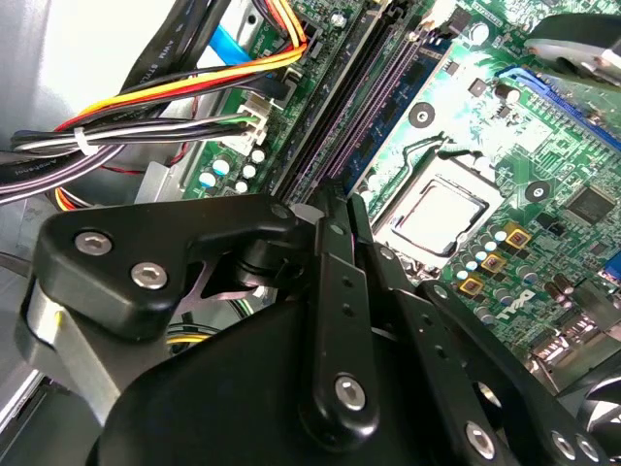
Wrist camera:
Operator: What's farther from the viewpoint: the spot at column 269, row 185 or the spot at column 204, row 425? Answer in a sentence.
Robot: I'd go with the spot at column 269, row 185.
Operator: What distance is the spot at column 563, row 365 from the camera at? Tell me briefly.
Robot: Maybe 0.24 m.
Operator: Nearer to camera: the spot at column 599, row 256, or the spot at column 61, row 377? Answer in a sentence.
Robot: That's the spot at column 61, row 377.
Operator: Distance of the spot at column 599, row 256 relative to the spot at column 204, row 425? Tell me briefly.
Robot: Straight line: 0.24 m.
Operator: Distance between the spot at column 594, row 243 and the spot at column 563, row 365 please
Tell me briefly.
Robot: Straight line: 0.08 m.
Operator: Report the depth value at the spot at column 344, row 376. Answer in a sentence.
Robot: It's 0.07 m away.
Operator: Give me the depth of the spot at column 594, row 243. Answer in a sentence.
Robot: It's about 0.21 m away.
